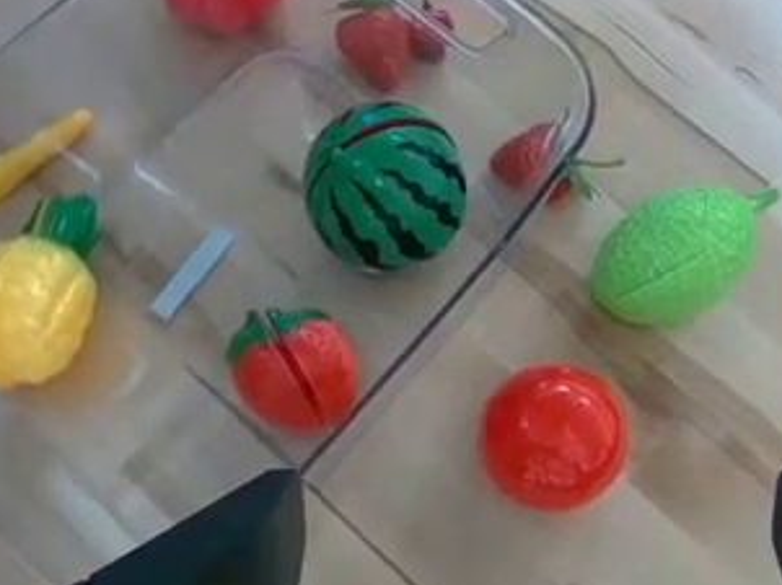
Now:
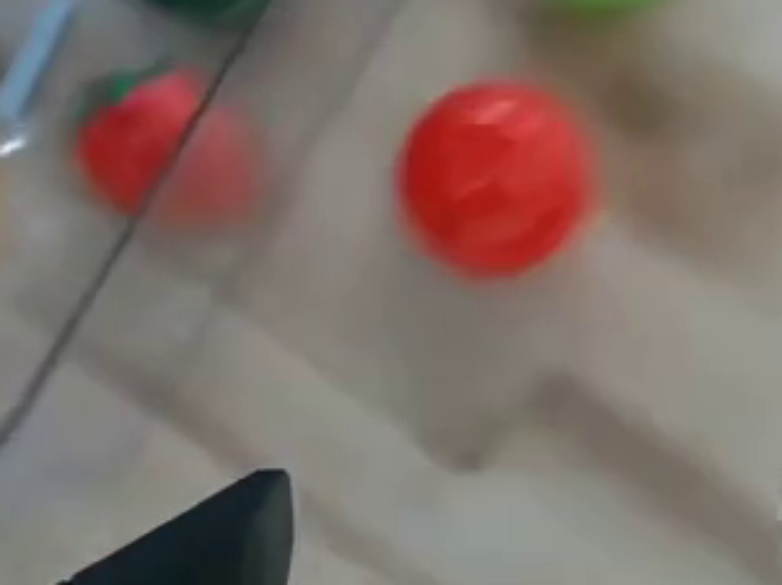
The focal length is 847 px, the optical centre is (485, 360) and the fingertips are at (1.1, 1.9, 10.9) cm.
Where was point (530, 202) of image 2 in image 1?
[581, 461]
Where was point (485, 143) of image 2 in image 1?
[555, 411]
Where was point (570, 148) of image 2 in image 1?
[613, 426]
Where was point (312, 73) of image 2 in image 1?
[414, 332]
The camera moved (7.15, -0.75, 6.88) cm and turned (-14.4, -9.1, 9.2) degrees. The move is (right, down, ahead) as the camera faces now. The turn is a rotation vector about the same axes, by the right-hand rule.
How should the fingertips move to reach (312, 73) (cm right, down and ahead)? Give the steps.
Same point in image 1: (414, 332)
Lens distortion: small
With the camera's turn undone = (414, 332) rotated by (14.4, 9.1, -9.2) degrees = (527, 114)
Parallax in x = 527 - 312 = 215 px
Pixels from centre = 527 - 485 = 42 px
Depth = (focal length * move right - pixels from centre * move ahead) / parallax = (847 * 7.15 - 42 * 6.88) / 215 = (6056.05 - 288.96) / 215 = 5767.09 / 215 = 26.8 cm
Right of the camera = (x - centre x) * depth / focal length = (312 - 485) * 26.8 / 847 = -5.5 cm
Down from the camera = (y - centre y) * depth / focal length = (73 - 360) * 26.8 / 847 = -9.1 cm
Offset = (right, down, depth) - fingertips = (-5.5, -9.1, 26.8) - (1.1, 1.9, 10.9) = (-6.6, -11.0, 15.9) cm
If I closed now, would that point be between the fingertips? no
